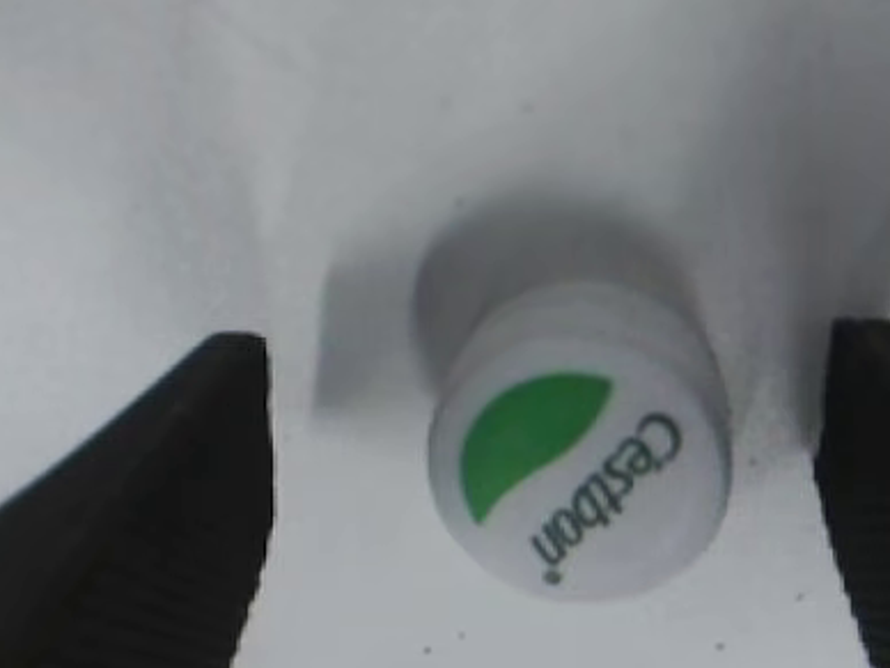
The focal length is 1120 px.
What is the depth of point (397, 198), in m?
0.114
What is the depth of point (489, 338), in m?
0.109
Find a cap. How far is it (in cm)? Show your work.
Position in the image: (579, 474)
Endpoints: (579, 278), (579, 600)
Span in the image = 600 - 278 = 322 px
True span ~ 3.2 cm
Distance from the camera = focal length * true span / span in the image = 1120 * 3.2 / 322 = 11.1 cm
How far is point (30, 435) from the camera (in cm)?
13.0
